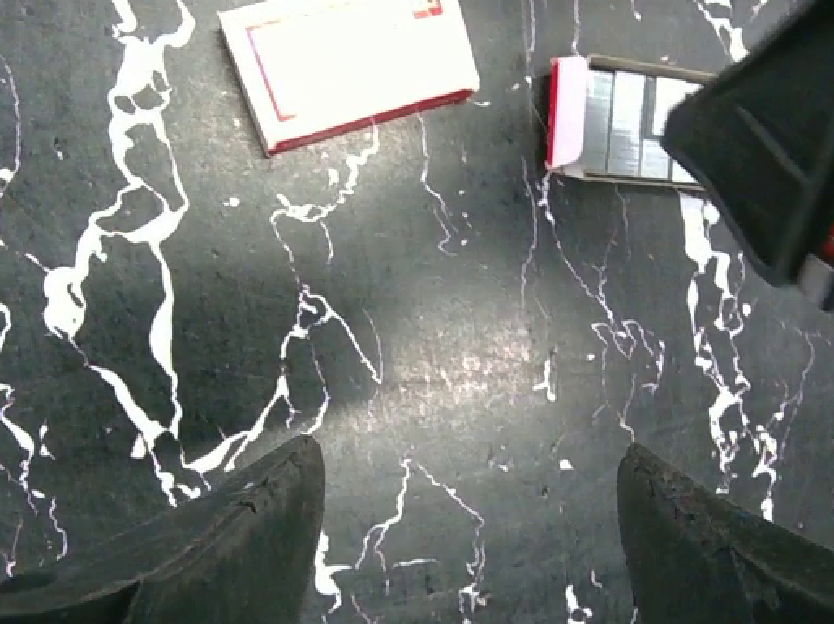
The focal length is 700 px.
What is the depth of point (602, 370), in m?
0.270
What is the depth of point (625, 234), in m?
0.262
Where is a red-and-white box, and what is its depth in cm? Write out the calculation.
Position in the image: (351, 51)
Edges: (244, 83), (463, 23)
Size in pixels = √((463 − 244)² + (83 − 23)²) = 227 px
Physical size ≈ 6.8 cm
Depth = focal length × physical size / size in pixels = 700 × 6.8 / 227 = 21.0 cm
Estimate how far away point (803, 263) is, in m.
0.151
